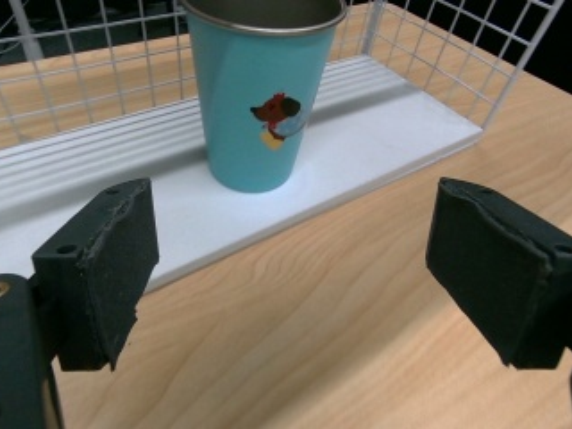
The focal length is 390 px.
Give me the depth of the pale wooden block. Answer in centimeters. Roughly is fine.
Not in view.
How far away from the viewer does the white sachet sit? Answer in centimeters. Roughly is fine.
Can't see any white sachet.
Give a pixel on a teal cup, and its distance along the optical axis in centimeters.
x=263, y=88, 20 centimeters
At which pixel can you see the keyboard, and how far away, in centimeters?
Not in frame.
